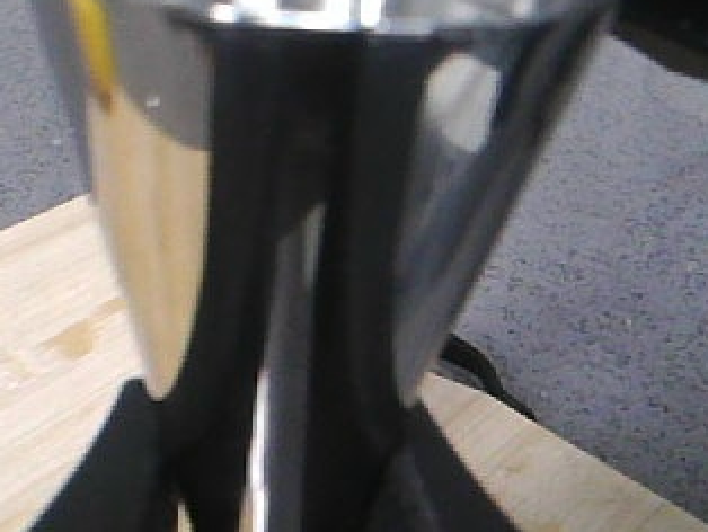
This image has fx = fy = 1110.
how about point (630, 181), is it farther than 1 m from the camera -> no
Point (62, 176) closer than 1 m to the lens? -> yes
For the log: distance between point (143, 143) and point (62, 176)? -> 0.420 m
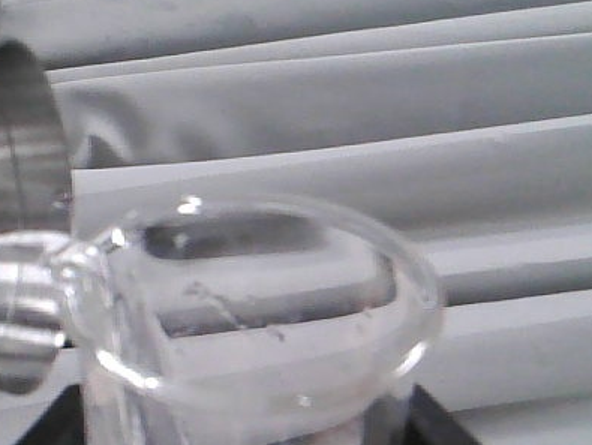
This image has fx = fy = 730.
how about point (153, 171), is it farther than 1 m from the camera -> no
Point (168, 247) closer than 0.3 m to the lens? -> yes
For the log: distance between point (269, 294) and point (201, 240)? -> 0.017 m
